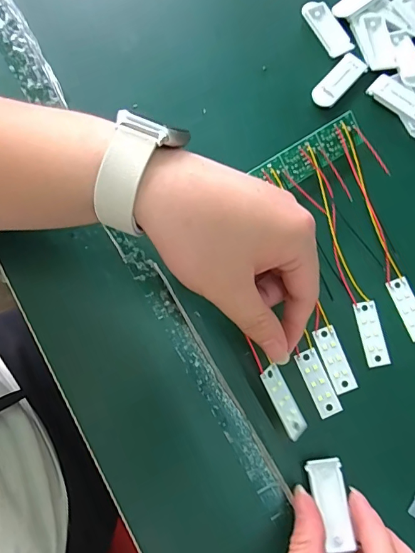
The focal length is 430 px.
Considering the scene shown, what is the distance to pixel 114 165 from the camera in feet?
0.656

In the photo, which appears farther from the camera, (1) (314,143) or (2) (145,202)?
(1) (314,143)

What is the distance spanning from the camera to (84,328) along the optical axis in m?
0.316

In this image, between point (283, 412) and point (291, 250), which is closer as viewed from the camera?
point (291, 250)

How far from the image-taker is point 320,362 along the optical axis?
0.303 metres

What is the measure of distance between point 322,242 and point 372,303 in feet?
0.186

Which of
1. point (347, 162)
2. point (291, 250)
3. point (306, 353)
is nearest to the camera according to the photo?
point (291, 250)

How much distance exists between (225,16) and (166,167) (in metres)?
0.234

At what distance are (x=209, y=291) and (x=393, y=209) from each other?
0.183 metres

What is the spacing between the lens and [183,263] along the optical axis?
220mm

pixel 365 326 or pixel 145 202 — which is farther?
pixel 365 326

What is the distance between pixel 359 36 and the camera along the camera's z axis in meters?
0.366

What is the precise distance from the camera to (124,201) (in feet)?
0.676

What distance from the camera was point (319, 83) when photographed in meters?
0.352

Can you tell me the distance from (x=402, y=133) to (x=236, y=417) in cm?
25.9

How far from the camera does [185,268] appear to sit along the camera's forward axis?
0.223m

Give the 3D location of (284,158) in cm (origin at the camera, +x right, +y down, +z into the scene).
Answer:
(5.8, -8.9, 32.3)

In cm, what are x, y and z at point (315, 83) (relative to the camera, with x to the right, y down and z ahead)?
(8.9, -15.9, 35.4)

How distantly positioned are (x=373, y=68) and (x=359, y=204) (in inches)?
4.87

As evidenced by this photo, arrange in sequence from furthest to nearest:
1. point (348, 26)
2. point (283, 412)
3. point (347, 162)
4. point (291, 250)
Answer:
point (348, 26), point (347, 162), point (283, 412), point (291, 250)

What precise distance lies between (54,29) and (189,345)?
0.290 m

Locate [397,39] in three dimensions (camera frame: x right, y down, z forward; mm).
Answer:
(162, -202, 366)

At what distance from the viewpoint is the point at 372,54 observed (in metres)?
0.360
